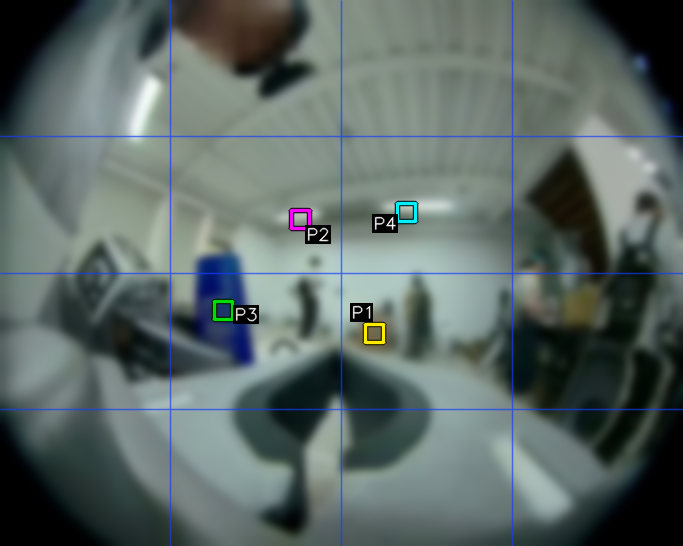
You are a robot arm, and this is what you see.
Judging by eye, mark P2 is 13.4 ft from the camera.
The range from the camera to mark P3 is 0.4 ft.
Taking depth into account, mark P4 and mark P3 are 12.5 ft apart.
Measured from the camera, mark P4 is 11.0 ft away.
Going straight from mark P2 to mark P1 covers 10.7 ft.
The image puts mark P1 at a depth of 9.2 ft.
